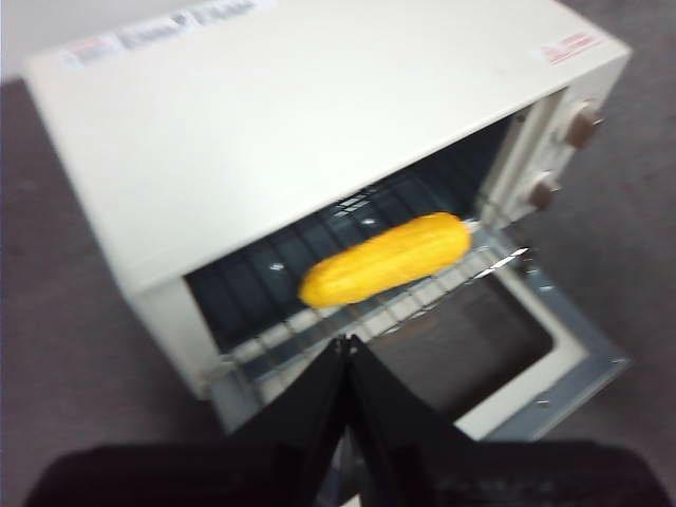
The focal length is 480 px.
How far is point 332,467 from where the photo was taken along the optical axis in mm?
105

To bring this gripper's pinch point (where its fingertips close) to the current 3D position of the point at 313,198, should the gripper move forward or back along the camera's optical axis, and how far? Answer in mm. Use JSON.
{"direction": "forward", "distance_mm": 135}

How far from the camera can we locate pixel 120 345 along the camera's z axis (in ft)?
1.390

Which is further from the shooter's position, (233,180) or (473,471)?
(233,180)

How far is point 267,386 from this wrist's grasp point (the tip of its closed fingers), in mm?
281

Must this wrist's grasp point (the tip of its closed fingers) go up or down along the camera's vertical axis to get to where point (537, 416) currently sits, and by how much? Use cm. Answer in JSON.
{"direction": "down", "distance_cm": 9.0}

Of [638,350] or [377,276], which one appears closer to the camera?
[377,276]

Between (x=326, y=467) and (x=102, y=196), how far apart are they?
0.712 feet

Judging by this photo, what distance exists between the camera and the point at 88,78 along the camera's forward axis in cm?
31.0

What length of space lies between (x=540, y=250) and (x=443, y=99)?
0.251 metres

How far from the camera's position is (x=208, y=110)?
0.965 ft

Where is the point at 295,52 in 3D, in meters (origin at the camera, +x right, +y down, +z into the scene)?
(-0.035, -0.138, 0.328)

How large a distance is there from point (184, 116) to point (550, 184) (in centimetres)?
30.7

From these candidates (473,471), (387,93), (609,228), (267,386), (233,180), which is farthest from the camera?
(609,228)

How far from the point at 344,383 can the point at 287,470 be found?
4.8cm

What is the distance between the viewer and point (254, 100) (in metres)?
0.300

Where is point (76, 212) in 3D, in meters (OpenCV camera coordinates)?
(-0.281, -0.043, 0.503)

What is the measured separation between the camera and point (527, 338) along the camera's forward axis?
1.389 feet

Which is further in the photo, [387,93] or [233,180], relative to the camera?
[387,93]

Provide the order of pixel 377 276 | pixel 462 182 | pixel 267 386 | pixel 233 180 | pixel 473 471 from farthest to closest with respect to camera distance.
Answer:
pixel 462 182
pixel 267 386
pixel 377 276
pixel 233 180
pixel 473 471

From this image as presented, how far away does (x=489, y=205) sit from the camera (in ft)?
1.364

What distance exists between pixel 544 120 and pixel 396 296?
17.9 cm

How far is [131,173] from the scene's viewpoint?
0.869 ft

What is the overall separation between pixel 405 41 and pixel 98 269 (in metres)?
0.349

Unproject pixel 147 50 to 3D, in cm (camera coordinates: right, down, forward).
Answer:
(-13.5, -13.9, 32.8)

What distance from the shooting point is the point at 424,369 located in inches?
16.39

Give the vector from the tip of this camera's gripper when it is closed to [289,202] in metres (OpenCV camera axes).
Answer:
(-0.031, -0.058, 0.133)
